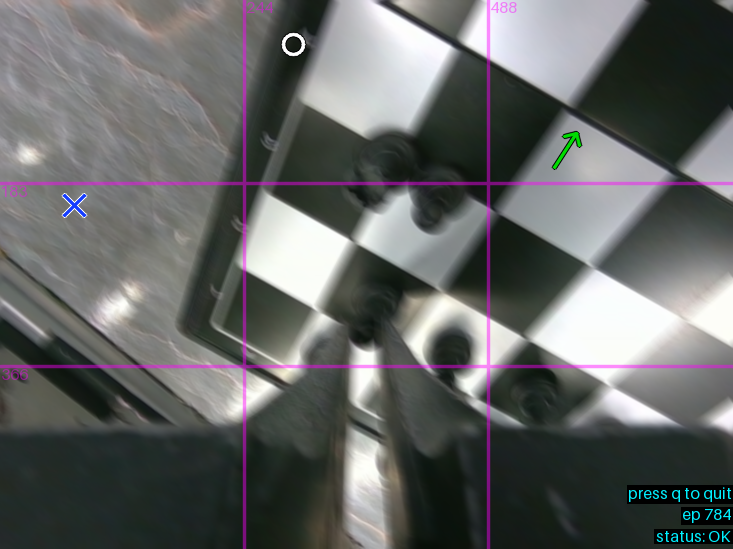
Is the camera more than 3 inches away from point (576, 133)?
Yep
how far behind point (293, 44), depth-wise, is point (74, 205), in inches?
2.7
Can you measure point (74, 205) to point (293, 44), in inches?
4.9
